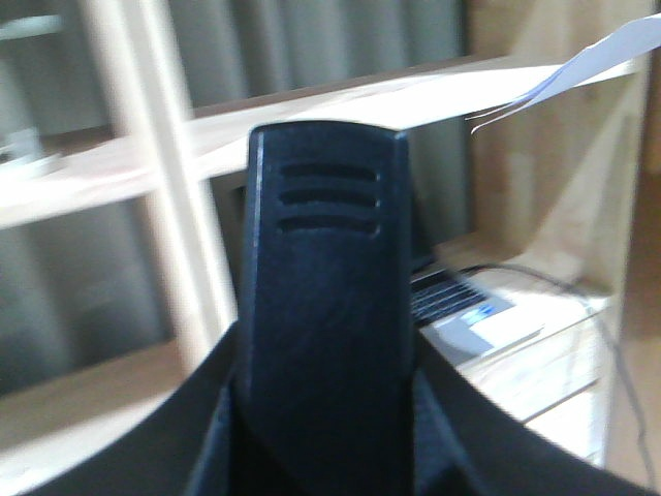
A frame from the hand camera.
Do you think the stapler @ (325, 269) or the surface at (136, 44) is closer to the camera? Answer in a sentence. The stapler @ (325, 269) is closest.
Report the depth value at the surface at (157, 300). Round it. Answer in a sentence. It's roughly 0.83 metres from the lens.
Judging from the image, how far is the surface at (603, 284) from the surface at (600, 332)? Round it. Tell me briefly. Roughly 0.07 metres.
